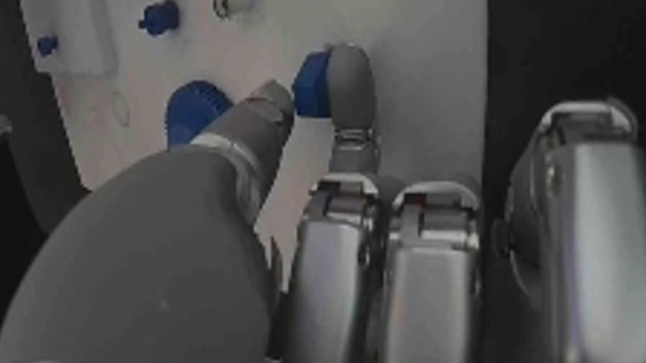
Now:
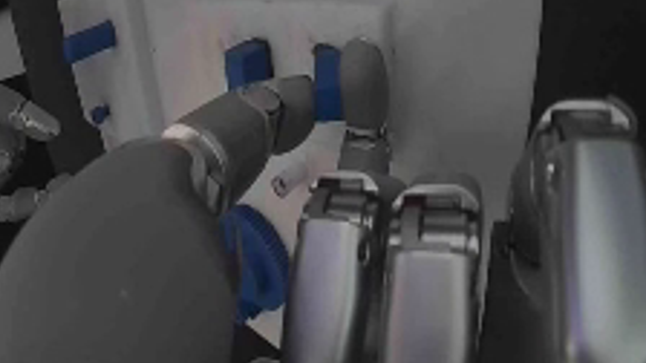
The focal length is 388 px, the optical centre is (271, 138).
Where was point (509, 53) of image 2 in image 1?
out of view
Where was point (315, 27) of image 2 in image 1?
out of view
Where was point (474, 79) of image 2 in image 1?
out of view
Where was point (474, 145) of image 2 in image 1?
out of view
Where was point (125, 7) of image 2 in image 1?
out of view
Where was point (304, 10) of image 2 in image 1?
out of view
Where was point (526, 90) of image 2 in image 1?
out of view
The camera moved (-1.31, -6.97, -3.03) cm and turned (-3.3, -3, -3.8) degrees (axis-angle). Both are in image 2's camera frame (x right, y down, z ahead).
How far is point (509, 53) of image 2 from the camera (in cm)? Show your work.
In image 1: out of view, so can't triangulate
Depth ≈ 10.8 cm
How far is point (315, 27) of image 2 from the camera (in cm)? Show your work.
In image 1: out of view, so can't triangulate
Depth ≈ 14.6 cm
